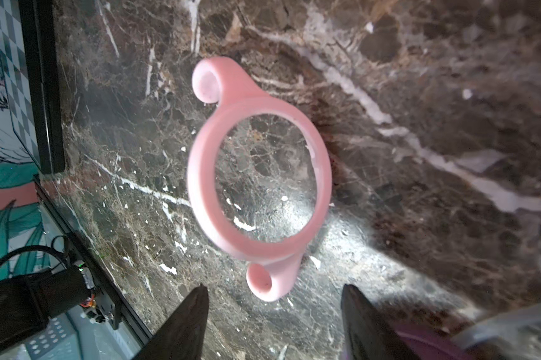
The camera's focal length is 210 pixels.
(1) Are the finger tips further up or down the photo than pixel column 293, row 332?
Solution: up
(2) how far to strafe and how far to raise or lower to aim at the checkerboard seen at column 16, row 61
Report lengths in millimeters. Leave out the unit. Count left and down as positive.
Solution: [348, -89]
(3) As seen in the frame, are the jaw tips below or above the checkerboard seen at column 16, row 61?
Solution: below
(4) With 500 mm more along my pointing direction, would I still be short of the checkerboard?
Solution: no
